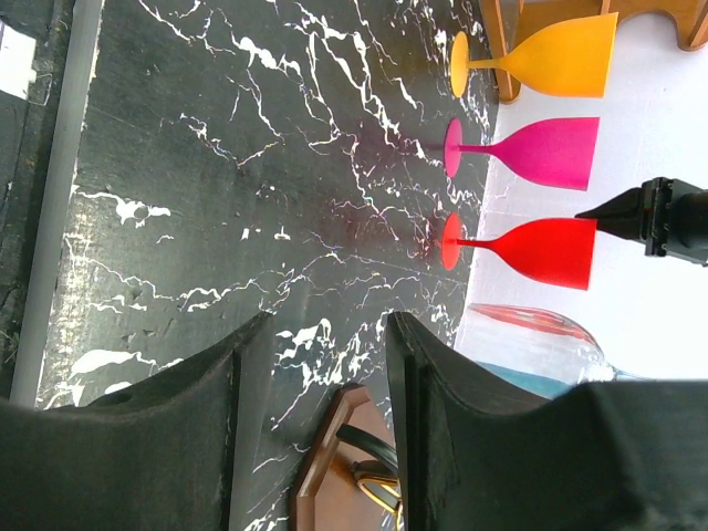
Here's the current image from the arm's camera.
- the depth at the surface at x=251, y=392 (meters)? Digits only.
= 0.115
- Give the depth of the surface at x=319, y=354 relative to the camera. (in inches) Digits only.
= 13.4
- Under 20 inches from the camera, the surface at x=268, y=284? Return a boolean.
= True
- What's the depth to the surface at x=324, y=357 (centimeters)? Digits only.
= 34.9
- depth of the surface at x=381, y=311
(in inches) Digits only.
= 17.2
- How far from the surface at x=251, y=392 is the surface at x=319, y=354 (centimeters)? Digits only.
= 22.8
